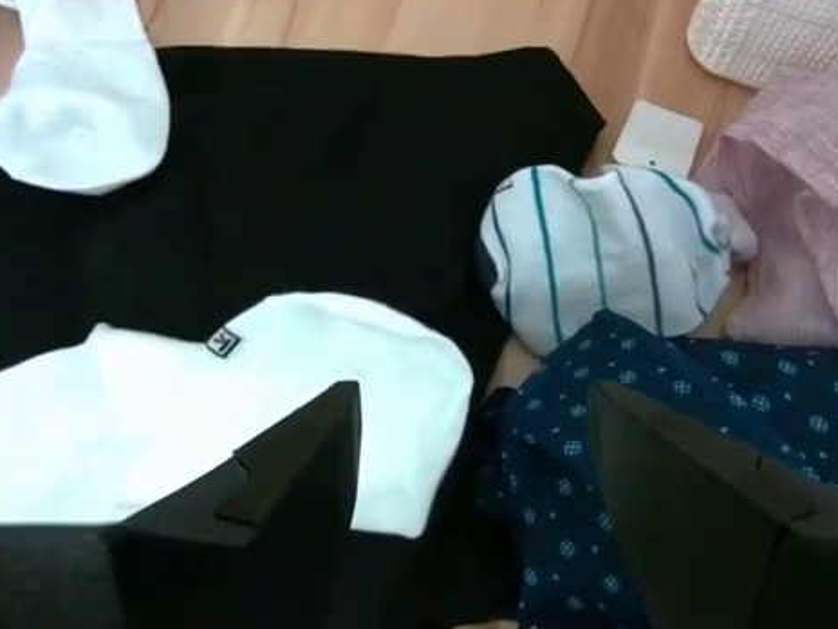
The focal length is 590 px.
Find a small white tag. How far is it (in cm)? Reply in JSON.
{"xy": [658, 141], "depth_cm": 27.6}
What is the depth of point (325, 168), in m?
0.283
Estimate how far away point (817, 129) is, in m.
0.212
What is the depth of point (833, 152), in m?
0.206
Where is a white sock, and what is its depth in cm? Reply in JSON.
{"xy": [73, 131], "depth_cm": 25.5}
